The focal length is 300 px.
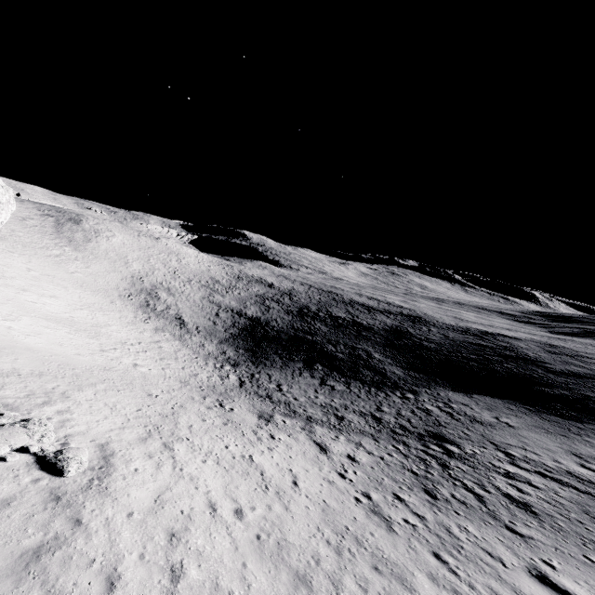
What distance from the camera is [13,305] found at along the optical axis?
2636 cm

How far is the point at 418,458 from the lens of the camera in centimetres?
2005

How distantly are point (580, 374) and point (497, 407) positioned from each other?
22.1m

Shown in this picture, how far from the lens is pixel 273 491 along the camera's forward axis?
43.4 ft

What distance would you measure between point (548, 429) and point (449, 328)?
45917mm

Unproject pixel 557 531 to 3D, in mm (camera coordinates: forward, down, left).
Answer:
(13508, 10616, -11798)

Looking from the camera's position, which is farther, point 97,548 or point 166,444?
point 166,444

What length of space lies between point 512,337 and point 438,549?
7151 centimetres

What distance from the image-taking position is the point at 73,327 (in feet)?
98.7

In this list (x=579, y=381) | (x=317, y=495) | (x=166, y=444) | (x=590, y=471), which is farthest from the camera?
(x=579, y=381)

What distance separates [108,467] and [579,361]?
68.0m

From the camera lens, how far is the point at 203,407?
2358 cm

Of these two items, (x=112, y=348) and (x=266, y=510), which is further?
(x=112, y=348)

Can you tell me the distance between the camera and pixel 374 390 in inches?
1409

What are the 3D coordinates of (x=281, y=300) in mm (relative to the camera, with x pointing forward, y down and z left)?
(76375, 835, 4177)

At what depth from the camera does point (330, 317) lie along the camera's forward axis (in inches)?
2746

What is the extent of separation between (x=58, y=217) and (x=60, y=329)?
51213 mm

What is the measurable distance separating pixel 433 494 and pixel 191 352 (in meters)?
33.8

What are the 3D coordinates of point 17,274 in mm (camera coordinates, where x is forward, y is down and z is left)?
(35906, -2749, 33830)

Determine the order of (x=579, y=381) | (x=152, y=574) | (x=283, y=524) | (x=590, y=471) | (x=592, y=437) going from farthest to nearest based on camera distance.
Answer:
(x=579, y=381) > (x=592, y=437) > (x=590, y=471) > (x=283, y=524) > (x=152, y=574)

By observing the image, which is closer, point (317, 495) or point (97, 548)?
point (97, 548)

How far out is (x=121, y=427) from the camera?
15.6 metres

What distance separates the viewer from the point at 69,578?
6.76 metres
